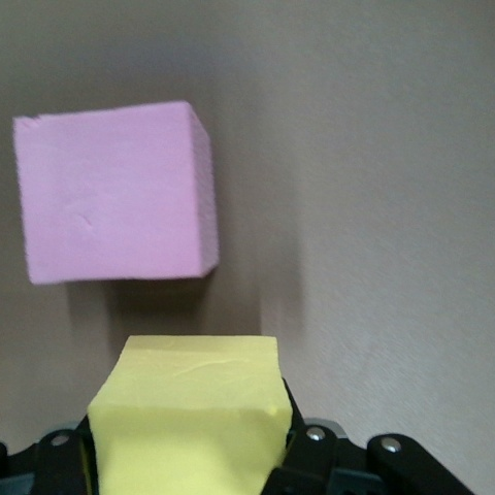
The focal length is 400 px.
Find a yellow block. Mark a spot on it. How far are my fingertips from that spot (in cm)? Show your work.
Where the fingertips would meet: at (198, 394), depth ≈ 16.4 cm
Yellow block: at (189, 415), depth ≈ 11.3 cm
Forward = object depth − fingertip depth = 11.3 − 16.4 = -5.1 cm
Right of the fingertips ≈ 0.1 cm
Down from the fingertips ≈ -1.2 cm
Distance = √(forward² + right² + down²) = √((-5.1)² + 0.1² + (-1.2)²) = 5.2 cm
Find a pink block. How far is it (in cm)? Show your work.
Position in the image: (116, 183)
Edge pixels: (108, 110), (125, 277)
Size in pixels = √((125 − 108)² + (277 − 110)²) = 168 px
Real size ≈ 5.8 cm
Depth = focal length × real size ÷ size in pixels = 400 × 5.8 ÷ 168 = 13.8 cm
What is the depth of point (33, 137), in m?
0.142
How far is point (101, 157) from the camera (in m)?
0.138
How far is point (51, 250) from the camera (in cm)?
14.1
